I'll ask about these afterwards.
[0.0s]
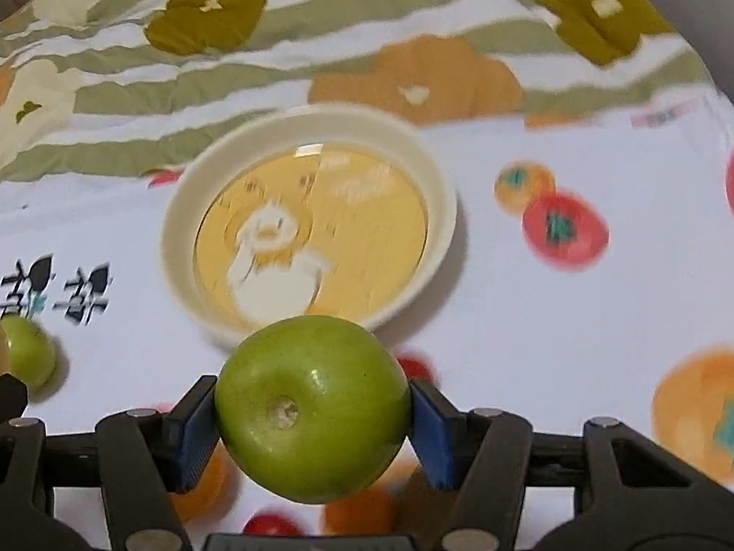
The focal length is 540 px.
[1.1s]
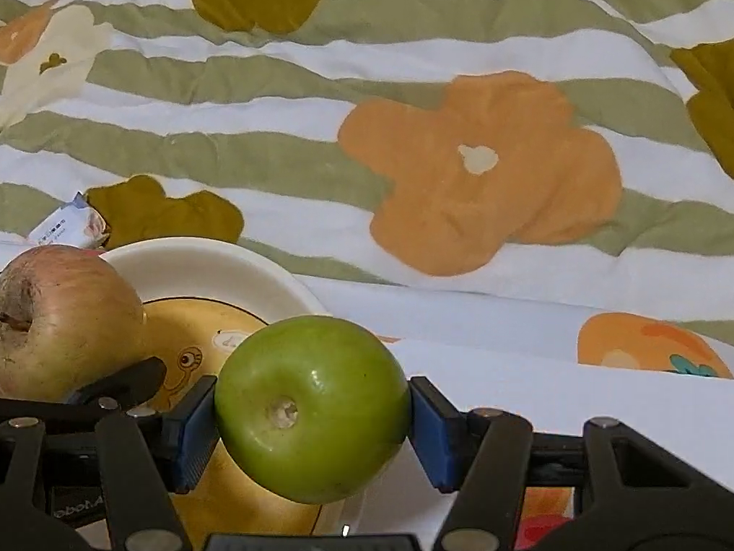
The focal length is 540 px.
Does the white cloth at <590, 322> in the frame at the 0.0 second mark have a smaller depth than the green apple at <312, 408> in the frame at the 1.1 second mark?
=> nope
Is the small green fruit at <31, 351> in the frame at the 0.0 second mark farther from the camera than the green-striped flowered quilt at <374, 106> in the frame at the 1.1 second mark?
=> nope
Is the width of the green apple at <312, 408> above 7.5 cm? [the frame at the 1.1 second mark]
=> nope
